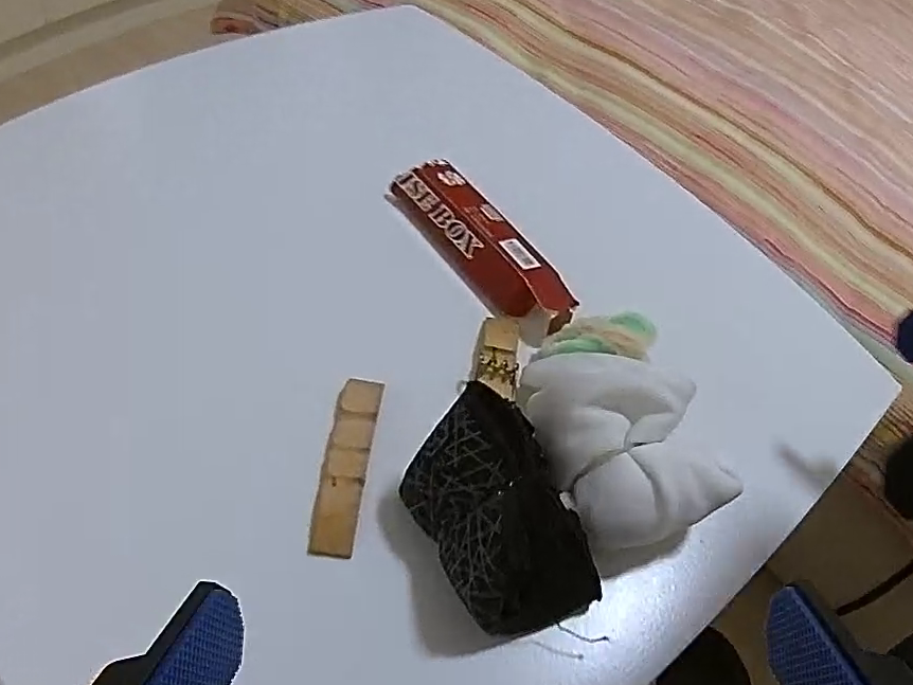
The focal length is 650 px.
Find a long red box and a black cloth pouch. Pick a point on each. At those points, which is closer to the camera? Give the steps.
Long red box: pixel (481, 237), depth ≈ 23.4 cm
Black cloth pouch: pixel (502, 518), depth ≈ 15.2 cm
Comparison: 15.2 < 23.4
Closer: black cloth pouch
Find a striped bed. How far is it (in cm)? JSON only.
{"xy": [815, 68], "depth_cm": 68.4}
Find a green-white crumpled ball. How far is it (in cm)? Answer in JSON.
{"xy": [608, 332], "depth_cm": 21.0}
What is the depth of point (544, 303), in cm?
22.1
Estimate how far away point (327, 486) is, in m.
0.178
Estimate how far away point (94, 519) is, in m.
0.159
